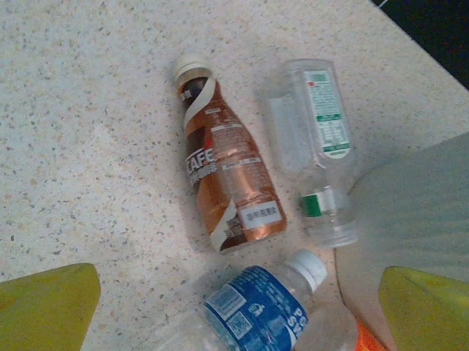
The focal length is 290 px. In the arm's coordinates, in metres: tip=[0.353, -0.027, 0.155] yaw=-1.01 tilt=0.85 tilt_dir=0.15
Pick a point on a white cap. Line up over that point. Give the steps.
White cap: at (303, 261)
Where the gripper would land: (163, 267)
Offset right in the image ≈ 0.098 m
Offset up in the image ≈ 0.005 m
Image right, in the arm's axes = (cos(yaw), sin(yaw)) = (cos(-1.01), sin(-1.01)) = (0.532, -0.847)
Image up, in the arm's axes = (-sin(yaw), cos(yaw)) = (0.847, 0.532)
Move = offset right × image right + offset up × image up = 0.098 × (0.532, -0.847) + 0.005 × (0.847, 0.532) = (0.056, -0.080) m
New position = tip + move = (0.353, -0.027) + (0.056, -0.080) = (0.409, -0.107) m
Distance to move = √(0.056² + (-0.080)²) = 0.098 m
Lined up before moving (within 0.02 m)? 0.098 ≥ 0.02, so no
